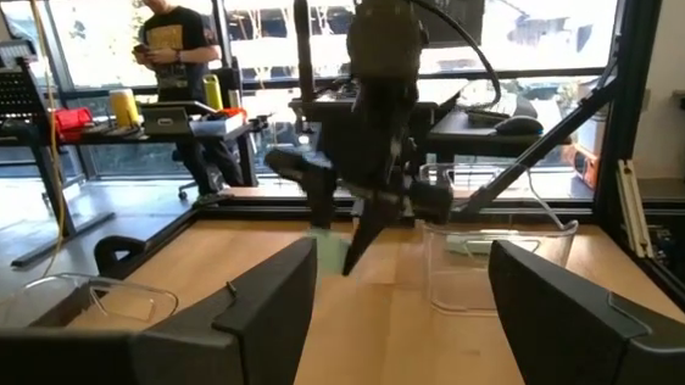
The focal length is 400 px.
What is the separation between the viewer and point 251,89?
3406 millimetres

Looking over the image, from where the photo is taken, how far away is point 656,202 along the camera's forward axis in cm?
65.0

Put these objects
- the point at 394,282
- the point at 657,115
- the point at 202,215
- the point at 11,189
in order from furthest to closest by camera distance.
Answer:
1. the point at 11,189
2. the point at 657,115
3. the point at 202,215
4. the point at 394,282

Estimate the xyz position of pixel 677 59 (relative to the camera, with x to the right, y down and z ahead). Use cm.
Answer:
(238.4, -95.1, 264.0)

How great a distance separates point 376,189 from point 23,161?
169.67 inches

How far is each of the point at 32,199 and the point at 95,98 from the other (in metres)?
1.03

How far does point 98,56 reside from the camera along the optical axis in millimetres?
3572

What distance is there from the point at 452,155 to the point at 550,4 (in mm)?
2649

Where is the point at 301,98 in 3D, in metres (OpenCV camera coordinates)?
(-0.127, -0.300, 1.256)

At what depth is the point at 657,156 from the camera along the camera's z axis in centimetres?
294.2

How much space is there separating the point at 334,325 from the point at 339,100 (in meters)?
0.85

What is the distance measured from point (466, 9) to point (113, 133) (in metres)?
1.88

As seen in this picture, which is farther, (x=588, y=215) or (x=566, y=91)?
(x=566, y=91)

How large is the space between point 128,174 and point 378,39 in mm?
4035

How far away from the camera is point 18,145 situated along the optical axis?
2161mm

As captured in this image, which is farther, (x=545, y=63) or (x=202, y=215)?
(x=545, y=63)

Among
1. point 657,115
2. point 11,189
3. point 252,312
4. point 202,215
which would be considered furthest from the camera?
point 11,189

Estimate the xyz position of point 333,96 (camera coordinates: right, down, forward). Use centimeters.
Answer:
(-2.7, -29.7, 122.7)

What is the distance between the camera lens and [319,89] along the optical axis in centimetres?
127.1

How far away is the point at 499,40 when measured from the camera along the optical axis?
309.5 cm

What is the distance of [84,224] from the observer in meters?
3.07

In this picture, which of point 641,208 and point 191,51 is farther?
point 191,51

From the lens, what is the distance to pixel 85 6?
11.320 feet
